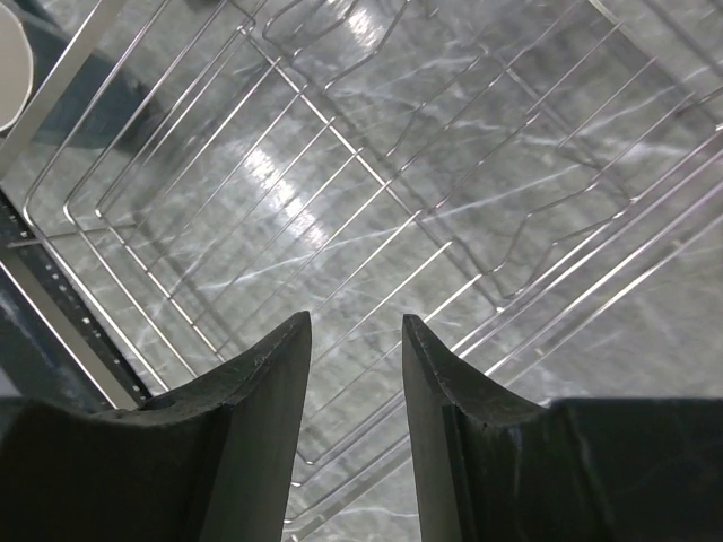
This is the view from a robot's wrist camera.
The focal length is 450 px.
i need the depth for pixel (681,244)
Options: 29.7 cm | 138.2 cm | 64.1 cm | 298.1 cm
29.7 cm
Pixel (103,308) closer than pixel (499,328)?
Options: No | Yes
No
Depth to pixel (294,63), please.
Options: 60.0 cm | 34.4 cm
34.4 cm
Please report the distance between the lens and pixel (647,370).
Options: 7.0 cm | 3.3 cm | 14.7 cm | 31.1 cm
31.1 cm
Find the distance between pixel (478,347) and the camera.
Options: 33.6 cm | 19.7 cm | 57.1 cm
33.6 cm
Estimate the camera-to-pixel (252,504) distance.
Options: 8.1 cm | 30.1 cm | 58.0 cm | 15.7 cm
8.1 cm
